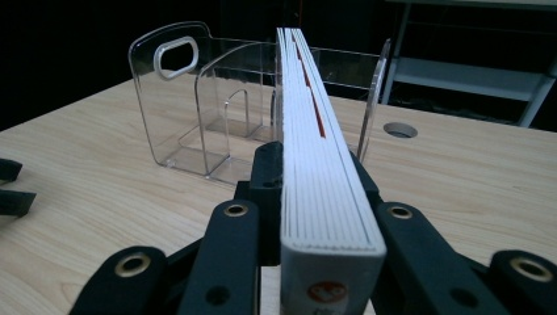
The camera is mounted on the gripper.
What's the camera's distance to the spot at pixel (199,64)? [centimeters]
about 37.9 cm
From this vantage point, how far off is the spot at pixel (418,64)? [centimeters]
about 165.9 cm
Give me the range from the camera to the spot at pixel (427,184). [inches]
about 12.9 in
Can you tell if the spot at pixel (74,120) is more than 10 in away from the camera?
yep
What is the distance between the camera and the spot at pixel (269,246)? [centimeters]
about 8.0 cm
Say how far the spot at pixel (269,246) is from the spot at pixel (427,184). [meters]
about 0.302 m
